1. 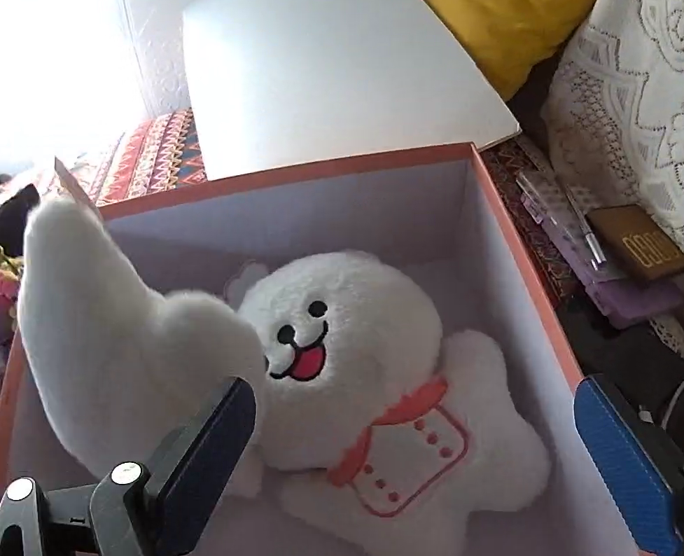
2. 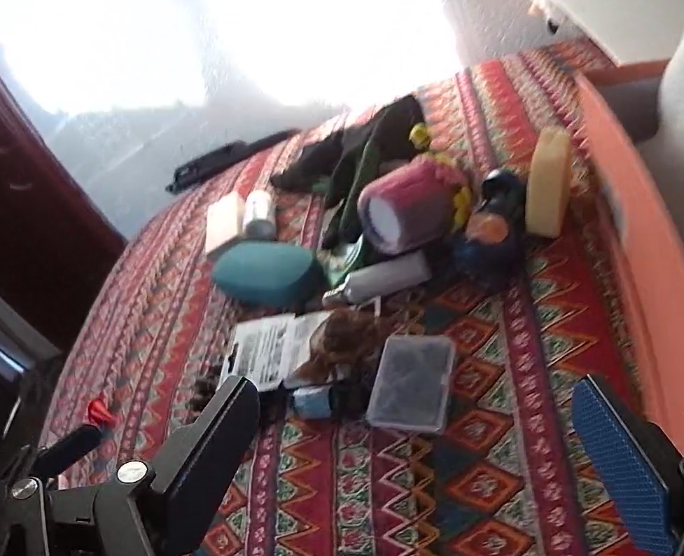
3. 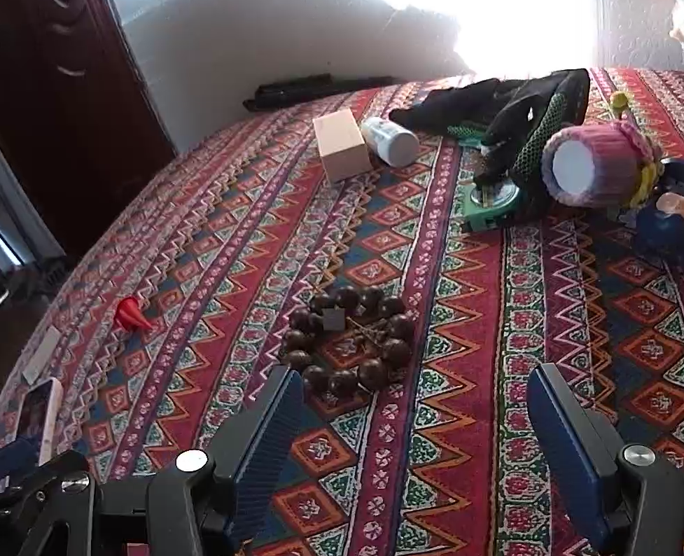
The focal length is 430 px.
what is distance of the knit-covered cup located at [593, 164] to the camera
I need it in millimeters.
271
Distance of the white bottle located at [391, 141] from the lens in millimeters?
456
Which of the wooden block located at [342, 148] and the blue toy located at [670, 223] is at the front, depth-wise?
blue toy
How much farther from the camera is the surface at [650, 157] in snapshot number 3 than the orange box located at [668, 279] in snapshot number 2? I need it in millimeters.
120
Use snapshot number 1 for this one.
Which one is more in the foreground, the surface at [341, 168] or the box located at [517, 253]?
box located at [517, 253]
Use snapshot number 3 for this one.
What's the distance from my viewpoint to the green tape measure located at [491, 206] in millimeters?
350
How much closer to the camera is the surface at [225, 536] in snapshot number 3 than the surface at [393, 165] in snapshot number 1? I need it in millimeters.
233
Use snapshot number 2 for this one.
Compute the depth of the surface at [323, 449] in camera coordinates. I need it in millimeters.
315
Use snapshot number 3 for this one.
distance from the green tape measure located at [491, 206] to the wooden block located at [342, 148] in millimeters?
196
